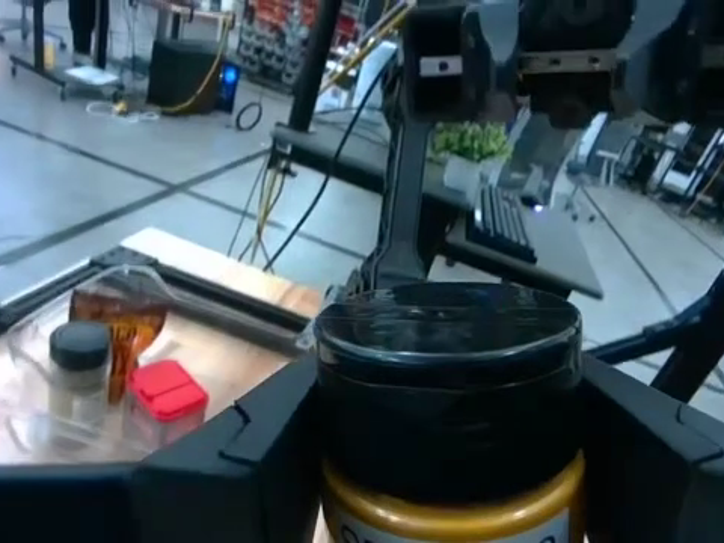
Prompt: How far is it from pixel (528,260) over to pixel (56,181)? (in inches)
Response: 110.5 in

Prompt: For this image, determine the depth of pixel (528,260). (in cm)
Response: 102.0 cm

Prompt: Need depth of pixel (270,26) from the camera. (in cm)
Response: 520.2 cm

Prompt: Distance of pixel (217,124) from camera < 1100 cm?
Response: yes

